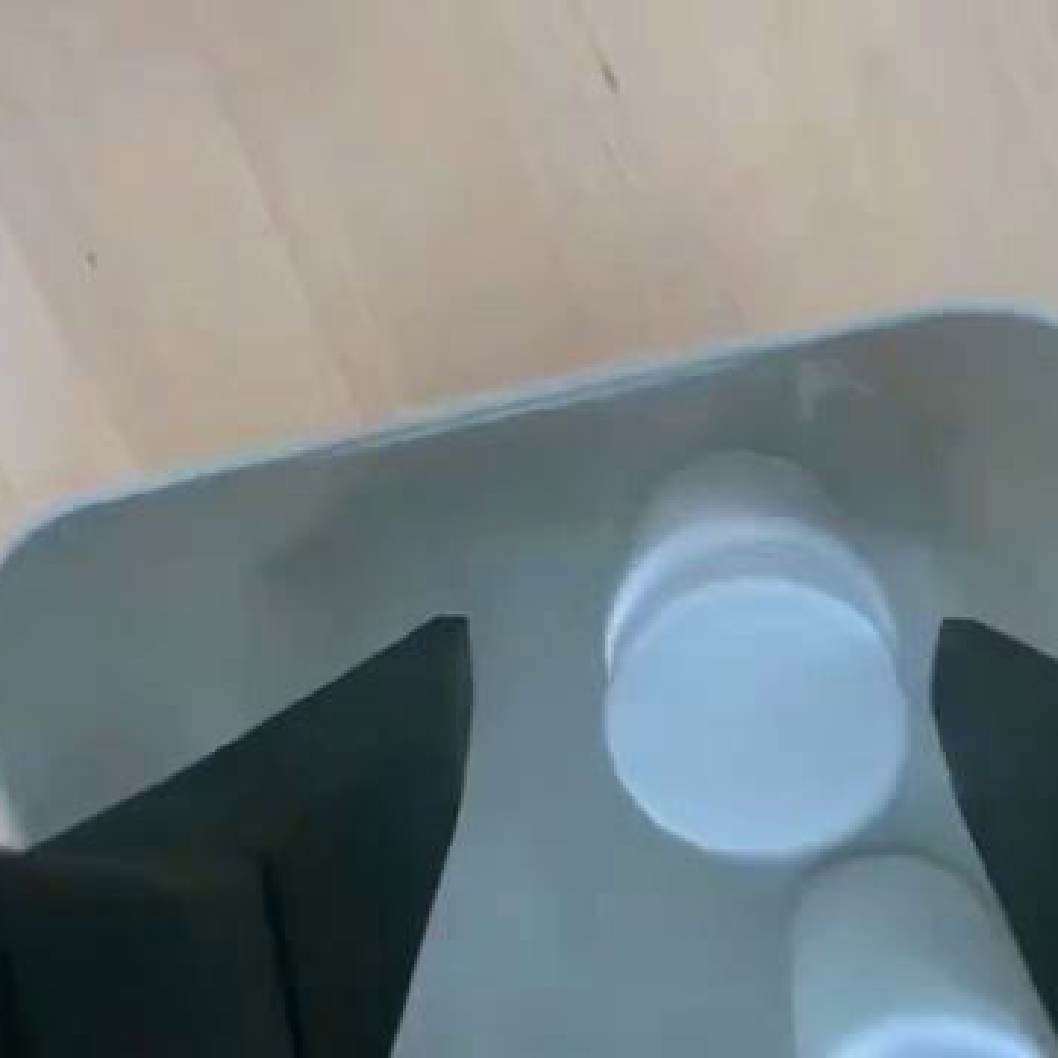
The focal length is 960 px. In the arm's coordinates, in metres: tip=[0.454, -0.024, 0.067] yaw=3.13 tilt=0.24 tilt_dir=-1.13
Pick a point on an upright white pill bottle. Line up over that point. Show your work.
Upright white pill bottle: pixel (753, 692)
Spot straight below the gripper: (706, 691)
Error right in the picture ≈ 0.006 m
Error up in the picture ≈ 0.001 m
Picture right, in the arm's axes = (cos(yaw), sin(yaw)) = (cos(3.13), sin(3.13)) = (-1.000, 0.012)
Picture up, in the arm's axes = (-sin(yaw), cos(yaw)) = (-0.012, -1.000)
Move = error right × picture right + error up × picture up = 0.006 × (-1.000, 0.012) + 0.001 × (-0.012, -1.000) = (-0.006, -0.001) m
New position = tip + move = (0.454, -0.024) + (-0.006, -0.001) = (0.448, -0.025) m
Distance to move = √((-0.006)² + (-0.001)²) = 0.006 m
Already lined up (within 0.02 m)? 0.006 < 0.02, so yes
